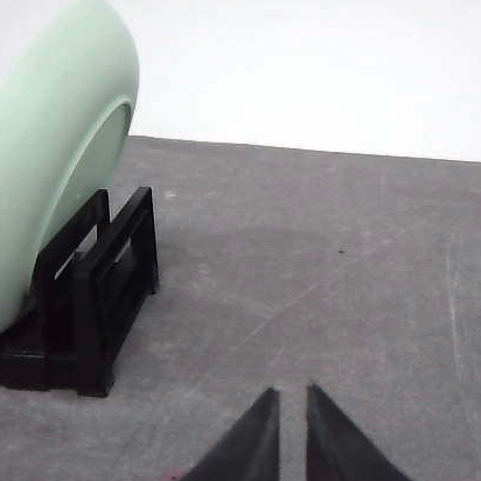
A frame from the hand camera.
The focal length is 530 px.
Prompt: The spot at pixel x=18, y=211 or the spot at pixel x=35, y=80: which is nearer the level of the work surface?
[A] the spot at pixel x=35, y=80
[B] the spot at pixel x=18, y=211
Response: [B]

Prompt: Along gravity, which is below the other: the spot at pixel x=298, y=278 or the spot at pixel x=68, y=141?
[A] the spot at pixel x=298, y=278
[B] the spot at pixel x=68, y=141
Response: [A]

